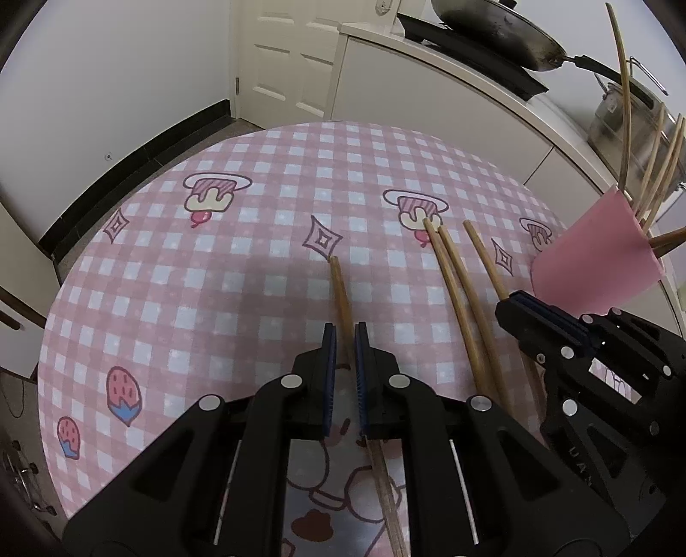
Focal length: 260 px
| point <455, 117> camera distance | 34.2 cm |
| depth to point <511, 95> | 27.6 cm |
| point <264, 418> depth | 6.1 cm |
